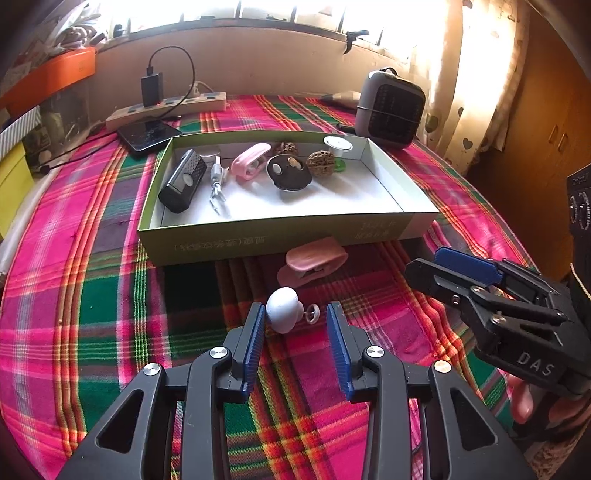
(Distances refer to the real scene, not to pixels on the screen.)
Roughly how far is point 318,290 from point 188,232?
91 millimetres

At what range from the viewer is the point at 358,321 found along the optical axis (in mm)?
140

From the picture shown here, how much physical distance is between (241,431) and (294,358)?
0.172ft

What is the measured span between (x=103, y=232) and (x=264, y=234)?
0.491 feet

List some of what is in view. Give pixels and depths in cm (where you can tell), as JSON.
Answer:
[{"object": "green-and-white box", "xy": [281, 238], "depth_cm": 14.9}, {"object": "white mushroom-shaped knob", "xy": [283, 309], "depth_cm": 11.5}, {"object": "pink clip", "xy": [314, 261], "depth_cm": 13.6}, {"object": "white cable", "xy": [218, 181]}, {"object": "green spool", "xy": [338, 148], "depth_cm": 22.7}, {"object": "black lid", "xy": [290, 172], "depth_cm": 20.6}]

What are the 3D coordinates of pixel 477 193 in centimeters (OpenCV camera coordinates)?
(36.7, -11.7, 33.9)

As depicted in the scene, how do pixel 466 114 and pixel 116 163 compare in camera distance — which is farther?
pixel 466 114

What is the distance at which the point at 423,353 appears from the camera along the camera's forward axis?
129 mm

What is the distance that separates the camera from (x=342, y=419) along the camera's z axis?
99 mm

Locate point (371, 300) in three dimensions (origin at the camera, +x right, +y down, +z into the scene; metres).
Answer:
(0.053, 0.034, 0.152)

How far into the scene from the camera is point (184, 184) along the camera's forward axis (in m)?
0.164

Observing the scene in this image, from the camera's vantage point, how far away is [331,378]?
11.4 centimetres

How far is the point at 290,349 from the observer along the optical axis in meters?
0.122

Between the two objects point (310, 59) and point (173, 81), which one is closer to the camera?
point (173, 81)

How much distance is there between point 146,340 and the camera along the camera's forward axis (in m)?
0.107

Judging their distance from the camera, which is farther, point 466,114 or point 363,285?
point 466,114

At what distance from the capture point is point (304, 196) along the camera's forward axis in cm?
21.1

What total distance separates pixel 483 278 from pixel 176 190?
0.796 feet
